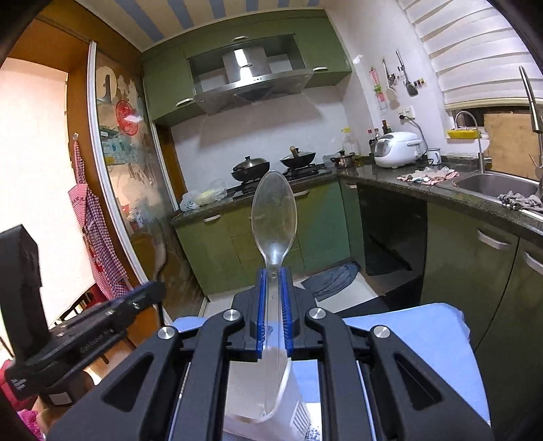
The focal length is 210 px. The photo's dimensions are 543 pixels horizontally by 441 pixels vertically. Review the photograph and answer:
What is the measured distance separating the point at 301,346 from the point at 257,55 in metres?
1.970

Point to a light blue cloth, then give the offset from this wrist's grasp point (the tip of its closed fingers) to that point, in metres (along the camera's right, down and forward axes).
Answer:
(407, 335), offset (0.212, 0.136, 0.107)

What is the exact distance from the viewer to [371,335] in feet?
0.208

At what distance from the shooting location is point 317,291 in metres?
1.497

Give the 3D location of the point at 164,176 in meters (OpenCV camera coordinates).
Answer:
(-0.880, -0.396, 1.554)

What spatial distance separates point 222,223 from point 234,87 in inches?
40.25

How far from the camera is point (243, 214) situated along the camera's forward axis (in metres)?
1.476

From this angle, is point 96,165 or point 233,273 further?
point 233,273

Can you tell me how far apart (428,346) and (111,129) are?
156.9 centimetres

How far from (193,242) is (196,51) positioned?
161.1cm

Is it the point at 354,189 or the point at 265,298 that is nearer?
the point at 265,298

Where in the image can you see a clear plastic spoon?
[274, 217]

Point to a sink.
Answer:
(498, 183)

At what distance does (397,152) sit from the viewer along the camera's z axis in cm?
98.9

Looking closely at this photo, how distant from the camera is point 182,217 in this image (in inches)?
57.39

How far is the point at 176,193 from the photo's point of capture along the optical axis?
66.81 inches

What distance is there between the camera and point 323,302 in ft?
4.501

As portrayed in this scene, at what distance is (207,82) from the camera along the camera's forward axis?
164.9cm

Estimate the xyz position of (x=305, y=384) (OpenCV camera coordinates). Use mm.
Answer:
(49, 223, 224)

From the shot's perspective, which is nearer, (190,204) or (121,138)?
(121,138)
